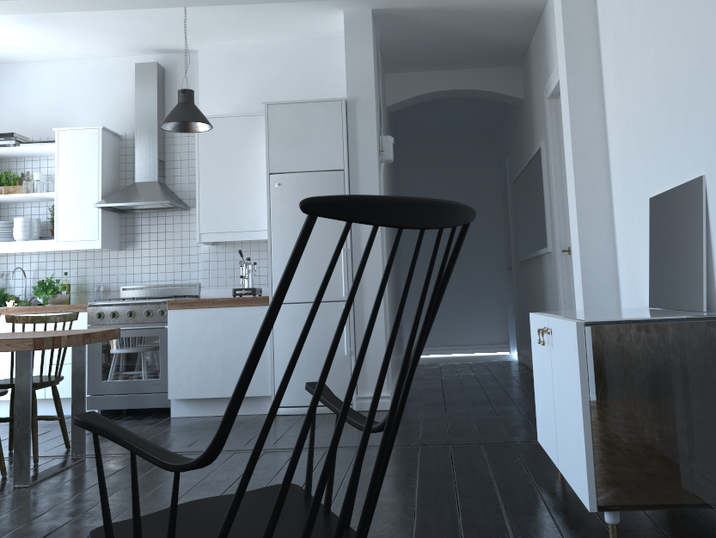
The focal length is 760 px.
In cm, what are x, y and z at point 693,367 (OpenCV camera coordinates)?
(340, 100, 767)

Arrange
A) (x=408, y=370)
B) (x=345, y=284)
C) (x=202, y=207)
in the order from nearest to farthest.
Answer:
(x=408, y=370) < (x=345, y=284) < (x=202, y=207)

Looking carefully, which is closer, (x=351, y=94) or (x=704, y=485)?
(x=351, y=94)

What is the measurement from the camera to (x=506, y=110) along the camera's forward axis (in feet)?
29.8

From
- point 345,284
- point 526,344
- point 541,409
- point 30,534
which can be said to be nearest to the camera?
point 30,534

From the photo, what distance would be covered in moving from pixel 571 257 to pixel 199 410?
3.05 metres

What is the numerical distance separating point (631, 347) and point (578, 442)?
16.2ft

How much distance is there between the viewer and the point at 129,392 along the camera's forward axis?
6.05 metres

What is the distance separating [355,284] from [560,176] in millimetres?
5016

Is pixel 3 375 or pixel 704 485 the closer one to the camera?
pixel 3 375

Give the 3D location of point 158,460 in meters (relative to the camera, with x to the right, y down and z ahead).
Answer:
(-0.35, 0.33, 1.39)

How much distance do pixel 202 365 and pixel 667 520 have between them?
12.5ft

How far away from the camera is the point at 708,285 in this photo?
281cm

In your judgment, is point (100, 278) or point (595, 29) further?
point (100, 278)

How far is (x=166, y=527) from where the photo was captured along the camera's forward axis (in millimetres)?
1671

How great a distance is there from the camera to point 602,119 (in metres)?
4.20

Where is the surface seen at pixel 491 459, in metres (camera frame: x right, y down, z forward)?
(0.68, 0.96, 3.92)

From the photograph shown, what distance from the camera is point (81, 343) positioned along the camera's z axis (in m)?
4.19

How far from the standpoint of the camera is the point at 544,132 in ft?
20.8

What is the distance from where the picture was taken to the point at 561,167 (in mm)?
5914

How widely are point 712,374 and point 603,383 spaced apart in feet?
5.23

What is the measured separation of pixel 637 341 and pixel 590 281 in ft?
11.2

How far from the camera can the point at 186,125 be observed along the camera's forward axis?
18.8 ft
